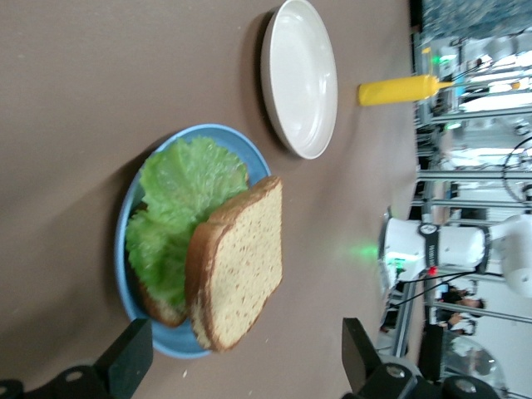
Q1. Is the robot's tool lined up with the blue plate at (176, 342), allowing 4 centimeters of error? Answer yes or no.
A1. no

